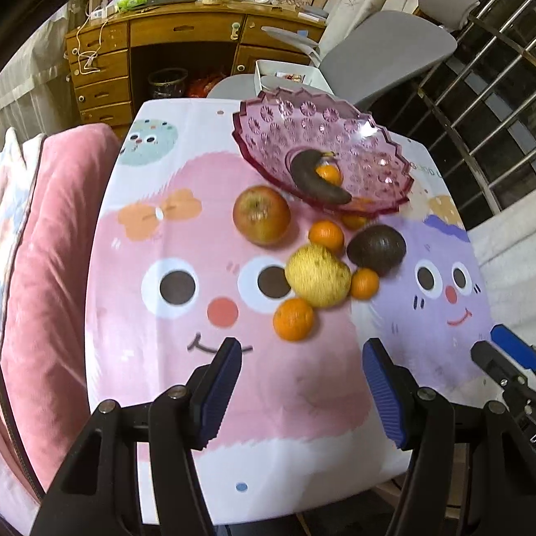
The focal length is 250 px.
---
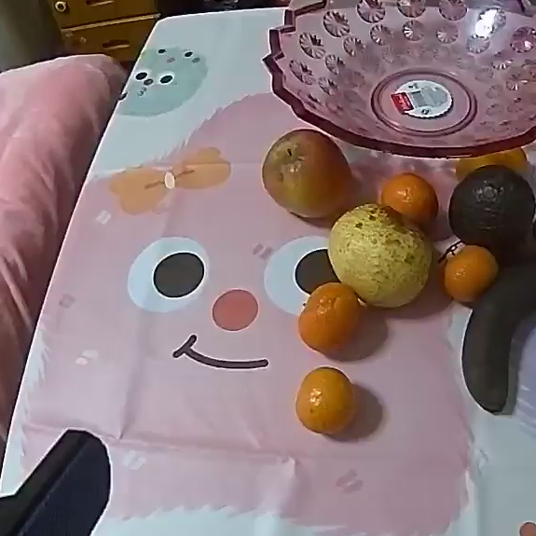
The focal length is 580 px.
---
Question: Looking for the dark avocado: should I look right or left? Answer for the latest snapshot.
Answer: right

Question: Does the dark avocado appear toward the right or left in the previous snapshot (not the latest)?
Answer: right

